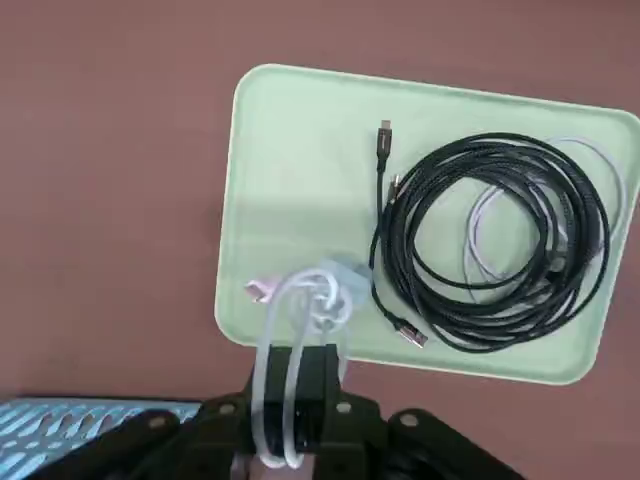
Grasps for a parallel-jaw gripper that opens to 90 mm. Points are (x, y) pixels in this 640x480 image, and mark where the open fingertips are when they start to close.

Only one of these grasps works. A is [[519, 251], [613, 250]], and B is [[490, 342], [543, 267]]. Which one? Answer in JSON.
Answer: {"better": "A", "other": "too_narrow"}

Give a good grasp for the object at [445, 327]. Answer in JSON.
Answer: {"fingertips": [[499, 266], [533, 343]]}

